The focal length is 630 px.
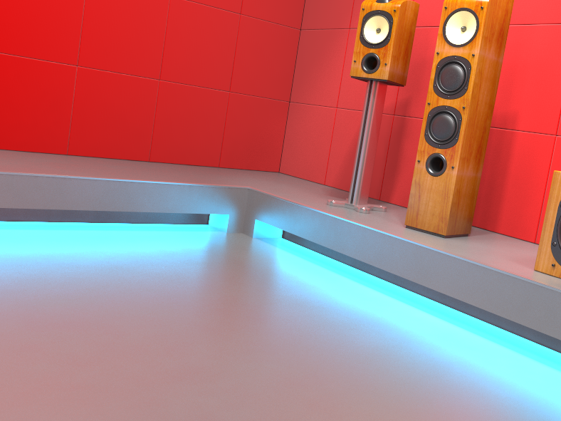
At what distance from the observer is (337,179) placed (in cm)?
398

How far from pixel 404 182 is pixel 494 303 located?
4.75 feet

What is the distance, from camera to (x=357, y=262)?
2978 millimetres

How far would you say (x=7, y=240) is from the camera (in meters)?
2.53

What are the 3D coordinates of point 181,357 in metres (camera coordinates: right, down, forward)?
(-0.26, 0.38, 1.66)

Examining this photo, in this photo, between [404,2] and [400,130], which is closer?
[404,2]

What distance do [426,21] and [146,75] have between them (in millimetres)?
1646

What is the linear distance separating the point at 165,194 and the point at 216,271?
68cm

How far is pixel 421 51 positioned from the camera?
3.46 metres

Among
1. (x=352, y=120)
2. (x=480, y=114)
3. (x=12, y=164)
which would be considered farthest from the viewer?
(x=352, y=120)

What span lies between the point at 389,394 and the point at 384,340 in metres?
0.41

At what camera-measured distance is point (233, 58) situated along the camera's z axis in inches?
159

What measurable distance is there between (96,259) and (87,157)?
1328mm

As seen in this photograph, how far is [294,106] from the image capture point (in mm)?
4342

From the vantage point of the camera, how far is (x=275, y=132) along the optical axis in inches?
172

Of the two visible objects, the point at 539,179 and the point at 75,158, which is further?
the point at 75,158

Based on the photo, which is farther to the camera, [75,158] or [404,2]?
[75,158]

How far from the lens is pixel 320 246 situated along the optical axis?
10.5 feet

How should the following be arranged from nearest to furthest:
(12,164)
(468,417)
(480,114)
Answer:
(468,417) → (480,114) → (12,164)

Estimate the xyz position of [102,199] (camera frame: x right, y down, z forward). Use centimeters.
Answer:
(-81, -5, 289)

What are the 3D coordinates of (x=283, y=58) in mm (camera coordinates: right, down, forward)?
(22, -1037, 4278)

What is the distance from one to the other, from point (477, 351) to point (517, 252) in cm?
68

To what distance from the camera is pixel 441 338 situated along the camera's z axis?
2134 mm
